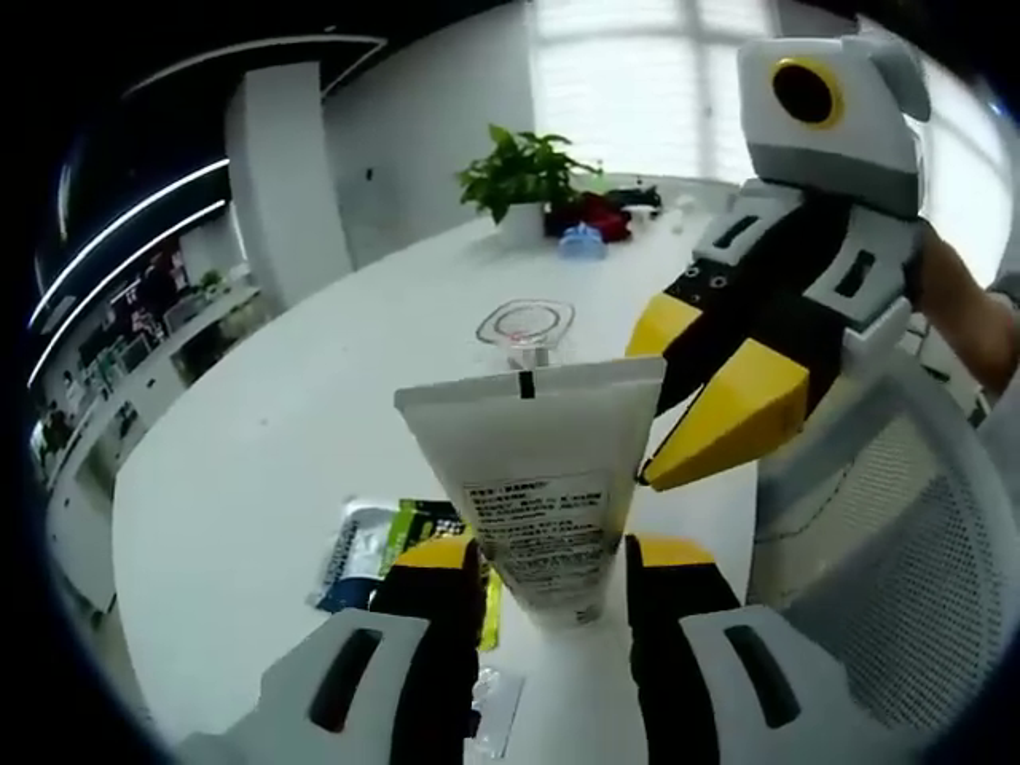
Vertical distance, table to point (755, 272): 19.5 cm
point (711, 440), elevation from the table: 17.1 cm
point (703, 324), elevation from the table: 18.3 cm
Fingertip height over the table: 11.2 cm
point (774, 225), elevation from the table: 21.2 cm
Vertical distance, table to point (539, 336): 16.3 cm
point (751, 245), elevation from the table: 20.4 cm
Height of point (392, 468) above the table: 0.0 cm
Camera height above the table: 22.8 cm
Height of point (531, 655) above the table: 0.0 cm
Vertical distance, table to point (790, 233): 21.0 cm
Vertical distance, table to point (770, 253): 20.2 cm
